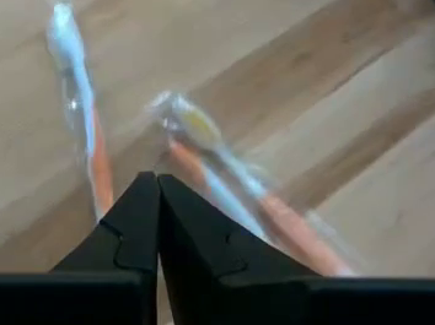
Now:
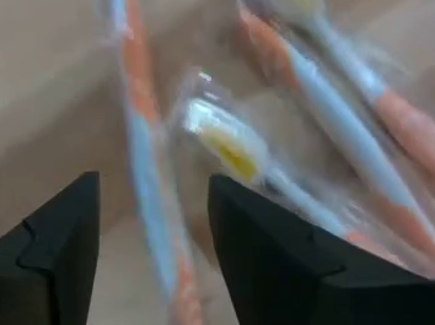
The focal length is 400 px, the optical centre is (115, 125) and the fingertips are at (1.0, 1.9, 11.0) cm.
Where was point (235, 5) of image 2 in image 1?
[166, 137]
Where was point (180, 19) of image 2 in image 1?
[130, 146]
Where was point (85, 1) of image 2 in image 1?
[66, 133]
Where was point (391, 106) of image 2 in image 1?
[269, 204]
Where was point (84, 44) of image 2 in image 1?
[61, 162]
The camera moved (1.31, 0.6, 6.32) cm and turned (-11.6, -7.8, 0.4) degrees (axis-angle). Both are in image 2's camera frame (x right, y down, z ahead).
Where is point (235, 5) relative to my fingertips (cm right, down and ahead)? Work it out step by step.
Match in image 1: (166, 137)
Lens distortion: small
Without the rotation = (166, 137) rotated by (11.6, 7.8, -0.4) degrees = (224, 54)
Disparity in y = 54 - 5 = 49 px
Pixels from centre = 54 - 125 = -71 px
Depth = (focal length * move down - pixels from centre * move ahead) / disparity = (400 * 0.6 - (-71) * 6.32) / 49 = (240 - (-448.72)) / 49 = 688.72 / 49 = 14.1 cm
Right of the camera = (x - centre x) * depth / focal length = (235 - 115) * 14.1 / 400 = 4.2 cm
Down from the camera = (y - centre y) * depth / focal length = (5 - 125) * 14.1 / 400 = -4.2 cm
From the fingertips = (right, down, depth) - fingertips = (4.2, -4.2, 14.1) - (1.0, 1.9, 11.0) = (3.2, -6.1, 3.1) cm
Between the fingers? no
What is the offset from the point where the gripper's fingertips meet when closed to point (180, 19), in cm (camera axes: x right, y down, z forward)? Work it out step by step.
Match in image 1: (130, 146)
Lens distortion: small
Without the rotation = (130, 146) rotated by (11.6, 7.8, -0.4) degrees = (186, 64)
Disparity in y = 64 - 19 = 45 px
Pixels from centre = 64 - 125 = -61 px
Depth = (focal length * move down - pixels from centre * move ahead) / disparity = (400 * 0.6 - (-61) * 6.32) / 45 = (240 - (-385.52)) / 45 = 625.52 / 45 = 13.9 cm
Right of the camera = (x - centre x) * depth / focal length = (180 - 115) * 13.9 / 400 = 2.3 cm
Down from the camera = (y - centre y) * depth / focal length = (19 - 125) * 13.9 / 400 = -3.7 cm
From the fingertips = (right, down, depth) - fingertips = (2.3, -3.7, 13.9) - (1.0, 1.9, 11.0) = (1.3, -5.6, 2.9) cm
Between the fingers? no
